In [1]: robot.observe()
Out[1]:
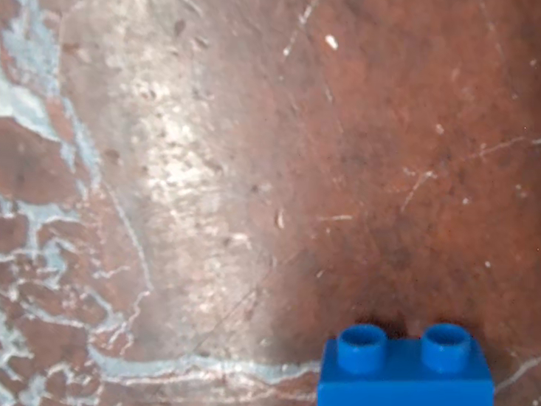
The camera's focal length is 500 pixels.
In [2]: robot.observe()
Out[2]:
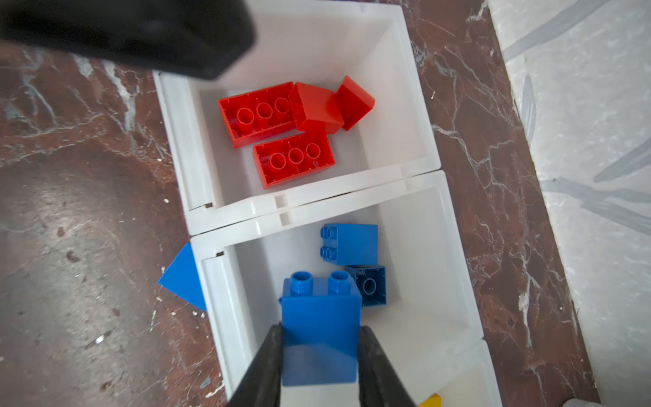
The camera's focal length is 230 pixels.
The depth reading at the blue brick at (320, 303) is 8.9 cm.
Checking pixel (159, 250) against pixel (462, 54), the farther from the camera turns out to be pixel (462, 54).
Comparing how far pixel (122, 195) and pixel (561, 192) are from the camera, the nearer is pixel (122, 195).
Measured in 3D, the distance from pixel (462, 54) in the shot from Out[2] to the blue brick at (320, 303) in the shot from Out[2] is 37.5 cm.
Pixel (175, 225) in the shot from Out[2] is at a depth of 18.0 cm.
